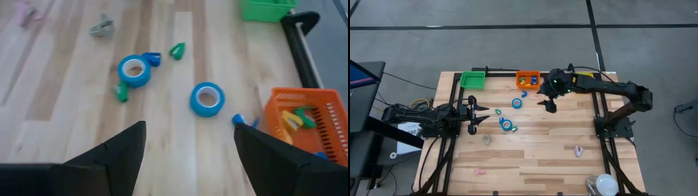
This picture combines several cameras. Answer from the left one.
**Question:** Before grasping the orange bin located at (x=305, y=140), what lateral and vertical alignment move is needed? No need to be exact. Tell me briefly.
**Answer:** The offset is 0.22 m to the right and 0.12 m down.

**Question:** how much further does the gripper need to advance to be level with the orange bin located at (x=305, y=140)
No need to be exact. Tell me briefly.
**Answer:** 0.17 m from the fingertips.

